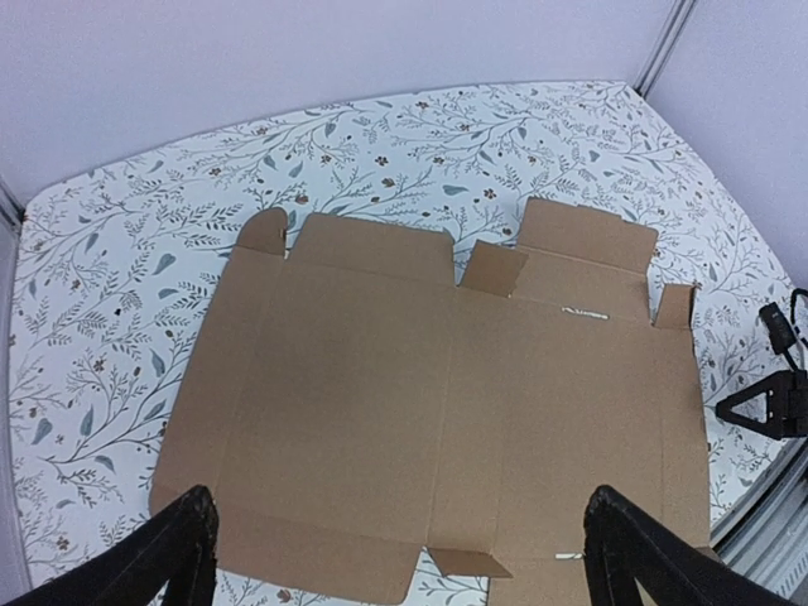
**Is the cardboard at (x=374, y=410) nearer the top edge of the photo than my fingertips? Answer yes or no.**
yes

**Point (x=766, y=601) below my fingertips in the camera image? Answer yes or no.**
yes

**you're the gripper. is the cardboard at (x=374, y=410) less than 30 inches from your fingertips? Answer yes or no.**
yes

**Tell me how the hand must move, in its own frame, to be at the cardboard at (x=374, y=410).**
left 0.9 inches, down 6.3 inches, forward 9.2 inches

